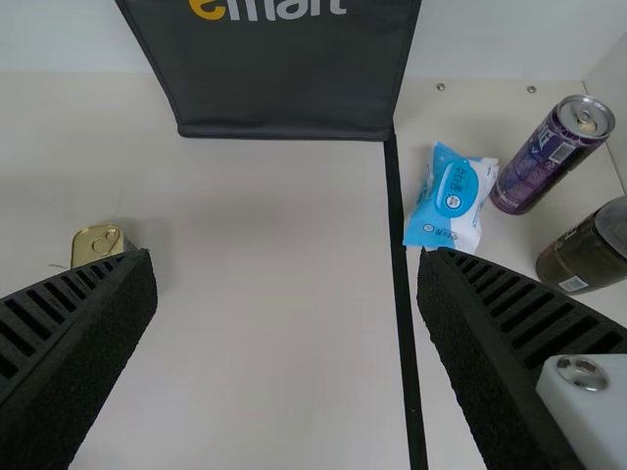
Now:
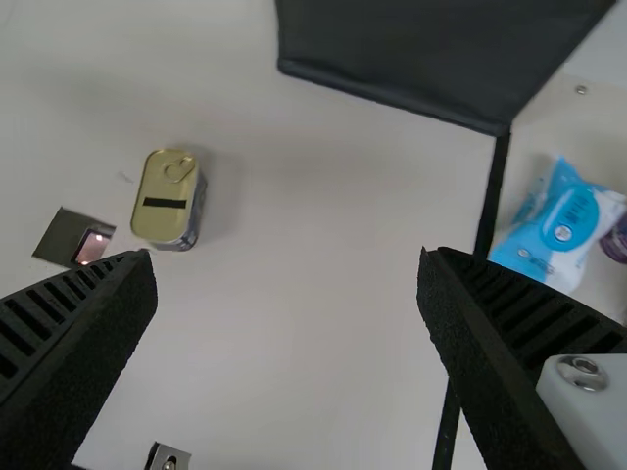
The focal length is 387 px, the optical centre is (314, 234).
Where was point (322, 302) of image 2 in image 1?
[269, 324]
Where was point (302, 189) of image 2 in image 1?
[226, 230]
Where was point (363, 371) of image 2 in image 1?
[323, 375]
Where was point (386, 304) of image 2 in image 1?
[327, 308]
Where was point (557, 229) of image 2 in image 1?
[448, 199]
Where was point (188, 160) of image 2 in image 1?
[112, 231]
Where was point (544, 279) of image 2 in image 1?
[453, 245]
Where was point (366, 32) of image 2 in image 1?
[242, 84]
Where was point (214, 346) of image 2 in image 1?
[177, 395]
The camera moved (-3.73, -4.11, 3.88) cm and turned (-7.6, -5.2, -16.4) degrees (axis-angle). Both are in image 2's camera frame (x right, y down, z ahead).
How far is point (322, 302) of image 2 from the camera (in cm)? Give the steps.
Match in image 1: (269, 324)
Lens distortion: small
Without the rotation = (269, 324) rotated by (7.6, 5.2, 16.4) degrees = (289, 260)
Parallax in y = 260 − 302 = -42 px
Pixels from centre = 260 − 234 = 26 px
Depth = (focal length × move down − pixels from centre × move ahead) / parallax = (387 × (-4.11) − 26 × 3.88) / (-42) = (-1590.57 − 100.88) / (-42) = -1691.45 / (-42) = 40.3 cm
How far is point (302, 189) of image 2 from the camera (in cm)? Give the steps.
Match in image 1: (226, 230)
Lens distortion: small
Without the rotation = (226, 230) rotated by (7.6, 5.2, 16.4) degrees = (273, 160)
Parallax in x = 273 − 302 = -29 px
Pixels from centre = 273 − 314 = -41 px
Depth = (focal length × move right − pixels from centre × move ahead) / parallax = (387 × (-3.73) − (-41) × 3.88) / (-29) = (-1443.51 − (-159.08)) / (-29) = -1284.43 / (-29) = 44.3 cm
